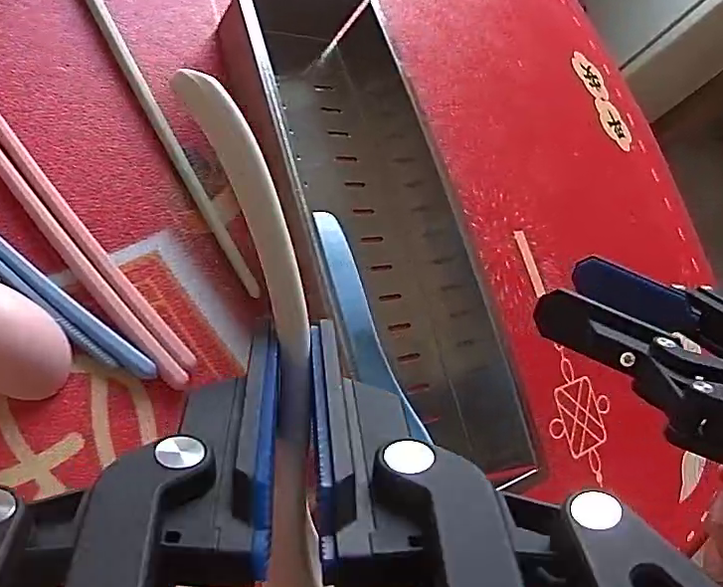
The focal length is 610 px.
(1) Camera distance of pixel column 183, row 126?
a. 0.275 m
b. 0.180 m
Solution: a. 0.275 m
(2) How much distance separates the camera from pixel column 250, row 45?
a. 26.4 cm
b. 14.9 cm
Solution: a. 26.4 cm
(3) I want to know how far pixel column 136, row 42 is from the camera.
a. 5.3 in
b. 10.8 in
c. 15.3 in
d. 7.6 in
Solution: b. 10.8 in
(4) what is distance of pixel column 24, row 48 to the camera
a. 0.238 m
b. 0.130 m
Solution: a. 0.238 m
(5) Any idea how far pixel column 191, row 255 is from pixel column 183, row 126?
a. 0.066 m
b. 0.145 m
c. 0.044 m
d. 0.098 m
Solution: a. 0.066 m
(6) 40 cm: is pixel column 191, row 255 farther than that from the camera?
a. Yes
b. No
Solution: b. No
